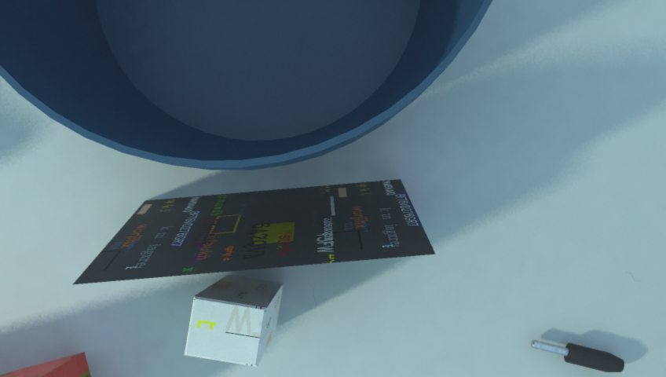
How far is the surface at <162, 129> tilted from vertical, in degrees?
~16°
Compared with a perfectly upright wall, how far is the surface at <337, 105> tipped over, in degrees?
~90°
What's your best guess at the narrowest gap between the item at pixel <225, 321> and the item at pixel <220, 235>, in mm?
~9 millimeters
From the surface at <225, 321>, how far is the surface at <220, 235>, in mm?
~38 millimeters
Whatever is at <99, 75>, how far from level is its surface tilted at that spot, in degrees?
~74°
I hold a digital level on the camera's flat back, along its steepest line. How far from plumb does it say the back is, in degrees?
~88°
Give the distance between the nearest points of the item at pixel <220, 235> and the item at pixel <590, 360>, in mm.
~77 millimeters
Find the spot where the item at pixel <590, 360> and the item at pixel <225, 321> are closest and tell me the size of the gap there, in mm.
~123 millimeters
